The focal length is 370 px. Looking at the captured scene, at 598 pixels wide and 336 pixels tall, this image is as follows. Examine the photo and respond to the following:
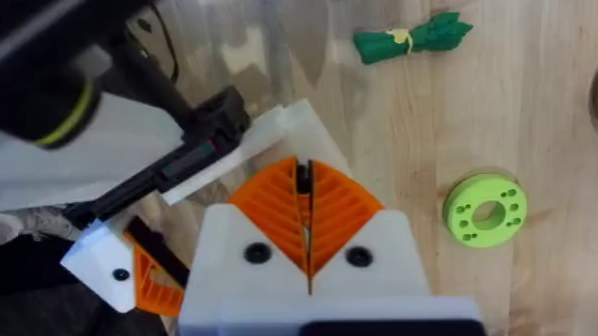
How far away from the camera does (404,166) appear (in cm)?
39.9

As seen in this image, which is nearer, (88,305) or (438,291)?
(438,291)

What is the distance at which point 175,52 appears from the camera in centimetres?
34.4

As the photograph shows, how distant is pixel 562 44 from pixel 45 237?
65.04 inches

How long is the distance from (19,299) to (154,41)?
5.610 feet

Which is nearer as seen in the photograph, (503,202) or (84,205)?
(84,205)

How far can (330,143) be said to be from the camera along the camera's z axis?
0.197 meters

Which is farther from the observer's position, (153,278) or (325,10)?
(325,10)

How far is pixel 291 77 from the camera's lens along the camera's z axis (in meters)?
0.357

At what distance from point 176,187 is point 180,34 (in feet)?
0.682

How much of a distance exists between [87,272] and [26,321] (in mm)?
1818

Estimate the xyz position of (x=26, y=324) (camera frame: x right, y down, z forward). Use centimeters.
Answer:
(-117.3, 67.6, 160.2)

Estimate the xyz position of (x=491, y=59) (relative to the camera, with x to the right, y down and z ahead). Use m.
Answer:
(0.190, -0.107, 0.357)

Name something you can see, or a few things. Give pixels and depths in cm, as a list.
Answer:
- vegetable [413, 38]: 32.5 cm
- holder [263, 136]: 18.2 cm

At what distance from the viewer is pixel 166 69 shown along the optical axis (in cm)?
34.9

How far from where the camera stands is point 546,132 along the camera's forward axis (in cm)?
38.9

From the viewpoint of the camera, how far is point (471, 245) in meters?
0.418

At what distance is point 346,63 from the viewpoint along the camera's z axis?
0.354 metres
